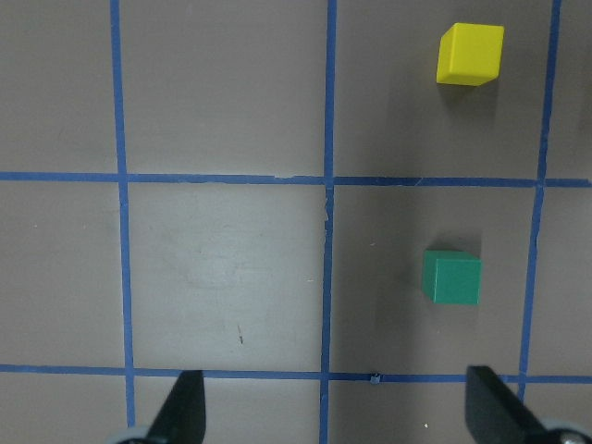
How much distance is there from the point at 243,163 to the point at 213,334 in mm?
211

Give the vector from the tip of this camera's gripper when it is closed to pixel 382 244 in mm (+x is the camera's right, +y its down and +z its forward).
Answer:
(85, -31, 344)

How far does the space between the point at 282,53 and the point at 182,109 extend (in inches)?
5.09

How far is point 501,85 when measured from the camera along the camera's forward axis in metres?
0.477

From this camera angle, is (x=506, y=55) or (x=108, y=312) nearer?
(x=506, y=55)

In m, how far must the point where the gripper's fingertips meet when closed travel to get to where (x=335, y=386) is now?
0.398

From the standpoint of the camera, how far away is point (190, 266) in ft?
1.679

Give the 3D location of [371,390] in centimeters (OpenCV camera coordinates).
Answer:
(8.8, 21.0, 52.9)

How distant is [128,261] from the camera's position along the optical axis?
51.2cm

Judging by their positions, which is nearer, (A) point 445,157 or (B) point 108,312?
(A) point 445,157

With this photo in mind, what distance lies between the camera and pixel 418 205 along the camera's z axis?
19.58 inches

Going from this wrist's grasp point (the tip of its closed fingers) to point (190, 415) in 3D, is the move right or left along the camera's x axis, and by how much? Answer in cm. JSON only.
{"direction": "left", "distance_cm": 4.5}

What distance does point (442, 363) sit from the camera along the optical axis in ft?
1.715

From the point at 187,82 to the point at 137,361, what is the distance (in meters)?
0.341

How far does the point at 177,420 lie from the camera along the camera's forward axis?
0.115m

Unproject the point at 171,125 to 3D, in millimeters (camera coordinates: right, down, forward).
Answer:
(-147, -110, 489)

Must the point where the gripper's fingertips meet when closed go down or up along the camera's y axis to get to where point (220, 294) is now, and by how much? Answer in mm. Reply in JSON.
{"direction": "down", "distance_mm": 30}

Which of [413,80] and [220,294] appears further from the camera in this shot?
[220,294]

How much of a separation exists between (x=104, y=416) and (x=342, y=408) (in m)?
0.300

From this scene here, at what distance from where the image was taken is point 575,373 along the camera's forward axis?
0.522 metres

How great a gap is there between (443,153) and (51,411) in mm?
578

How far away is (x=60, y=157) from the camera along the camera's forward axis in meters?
0.496

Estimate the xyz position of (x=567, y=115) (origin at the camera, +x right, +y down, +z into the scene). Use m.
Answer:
(0.301, -0.120, 0.480)

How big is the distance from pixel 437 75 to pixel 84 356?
536 millimetres

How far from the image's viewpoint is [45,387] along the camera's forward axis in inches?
21.09
